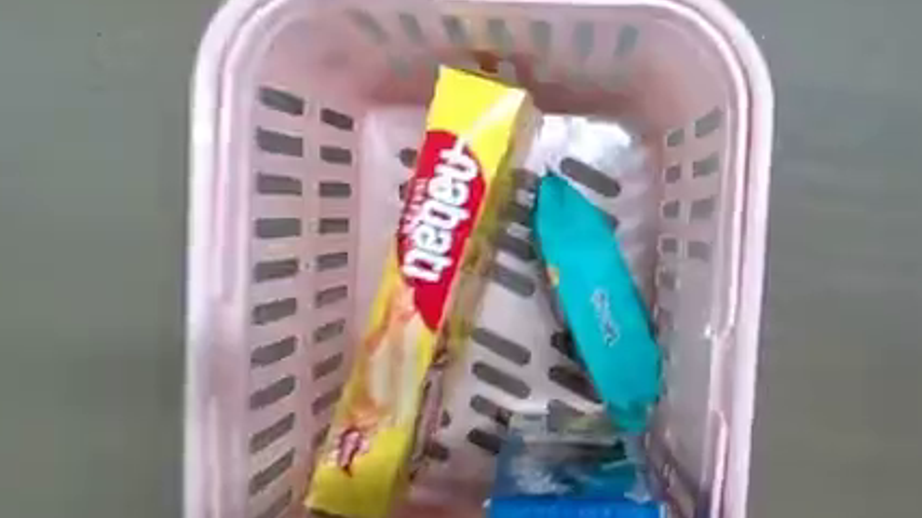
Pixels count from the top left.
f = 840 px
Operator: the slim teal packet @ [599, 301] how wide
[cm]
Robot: About 3.7 cm, judging by the image.
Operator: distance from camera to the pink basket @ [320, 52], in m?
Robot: About 0.341 m.
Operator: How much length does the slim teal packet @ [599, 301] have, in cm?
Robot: 12.8 cm end to end.
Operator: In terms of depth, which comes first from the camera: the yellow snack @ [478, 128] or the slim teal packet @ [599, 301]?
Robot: That's the yellow snack.
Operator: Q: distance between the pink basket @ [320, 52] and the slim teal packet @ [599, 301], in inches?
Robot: It comes to 6.5 in.
